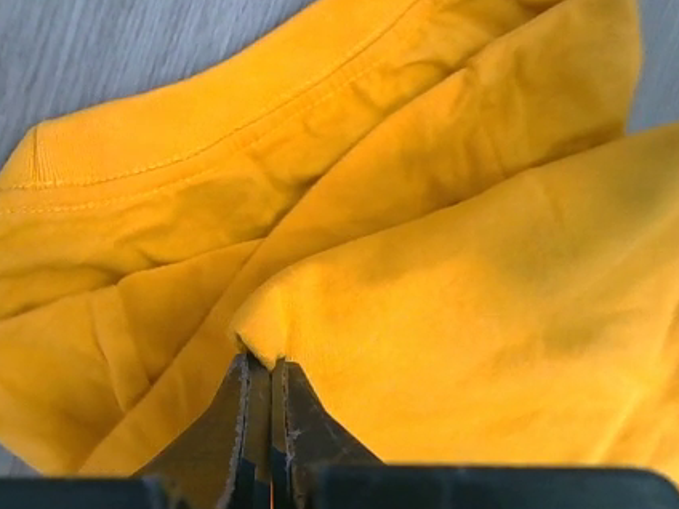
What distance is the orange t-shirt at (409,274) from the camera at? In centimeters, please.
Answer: 19.7 cm.
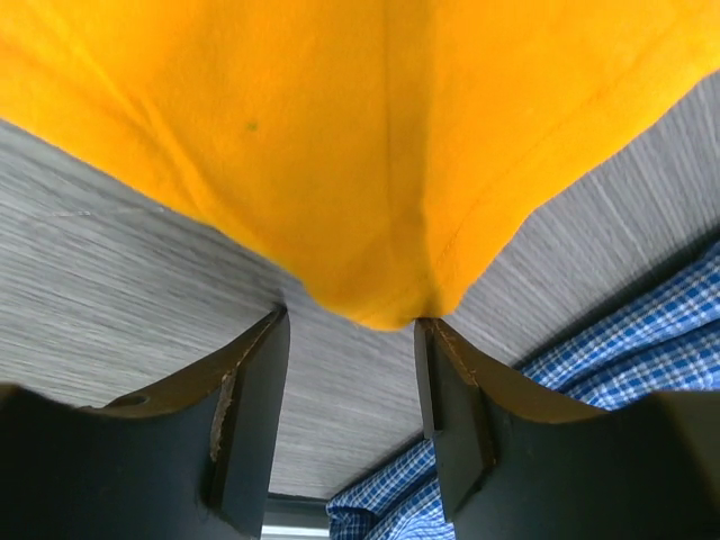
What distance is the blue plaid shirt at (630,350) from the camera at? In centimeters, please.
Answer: 19.2 cm.
